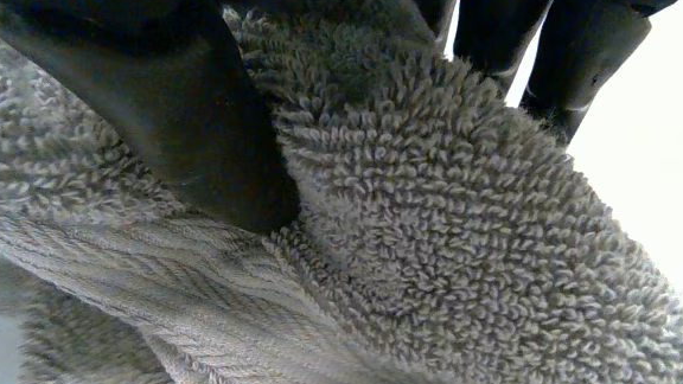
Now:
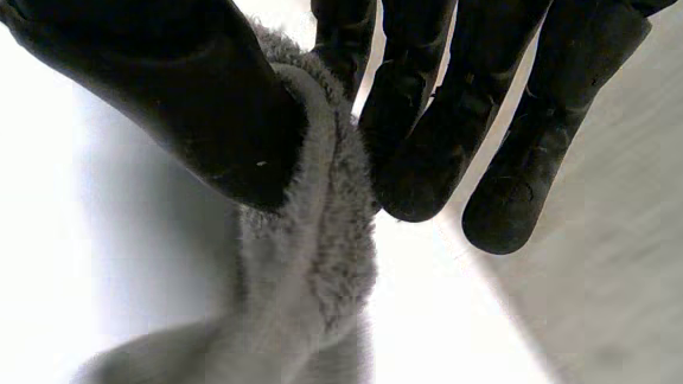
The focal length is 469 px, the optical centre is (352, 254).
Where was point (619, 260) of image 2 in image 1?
out of view
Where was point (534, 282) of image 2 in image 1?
out of view
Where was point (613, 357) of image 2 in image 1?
out of view
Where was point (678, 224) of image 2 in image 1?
out of view
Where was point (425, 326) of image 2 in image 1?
out of view
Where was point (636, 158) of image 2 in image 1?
out of view
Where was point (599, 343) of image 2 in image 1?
out of view
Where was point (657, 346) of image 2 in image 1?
out of view
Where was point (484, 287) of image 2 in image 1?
out of view
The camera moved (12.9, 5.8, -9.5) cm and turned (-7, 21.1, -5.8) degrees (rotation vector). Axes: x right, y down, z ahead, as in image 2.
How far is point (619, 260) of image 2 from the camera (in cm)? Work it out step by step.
Same point in image 1: out of view, so can't triangulate
Depth: about 52.4 cm
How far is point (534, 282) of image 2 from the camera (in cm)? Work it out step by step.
Same point in image 1: out of view, so can't triangulate
Depth: about 58.9 cm
